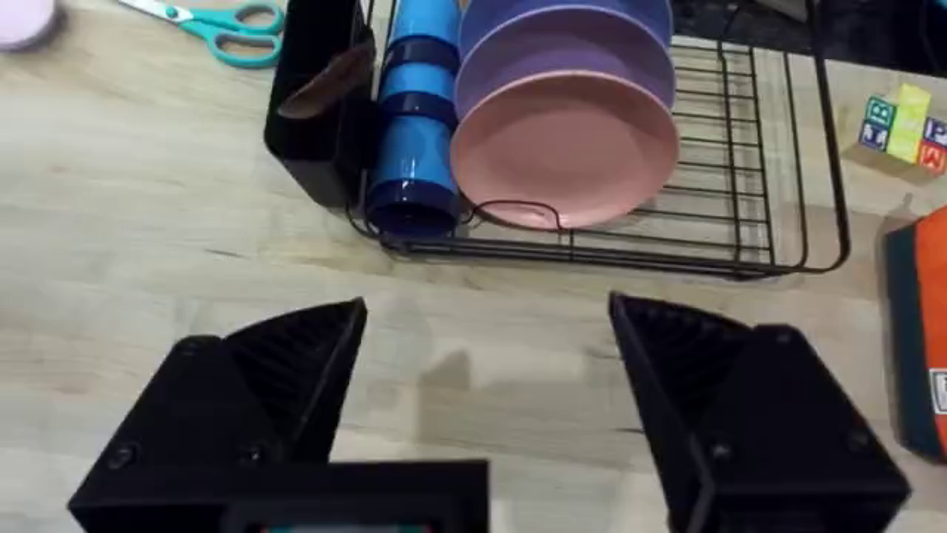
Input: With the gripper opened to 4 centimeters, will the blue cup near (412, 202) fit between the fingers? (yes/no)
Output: No
